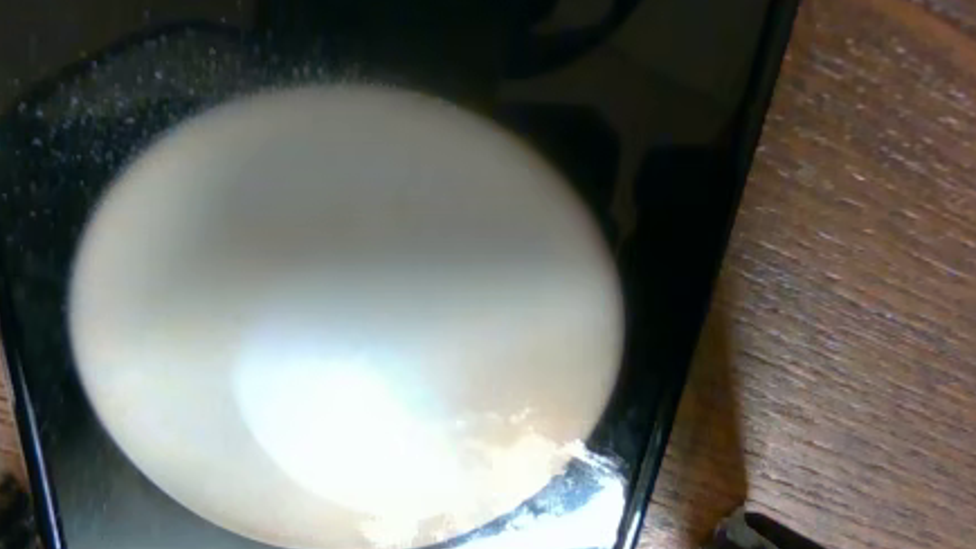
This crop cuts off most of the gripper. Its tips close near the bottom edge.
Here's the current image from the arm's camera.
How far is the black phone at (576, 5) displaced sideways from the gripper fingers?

Right: 1.8 centimetres.

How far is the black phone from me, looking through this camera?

Approx. 6.5 centimetres.

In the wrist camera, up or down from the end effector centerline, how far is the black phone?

Up: 6.6 centimetres.

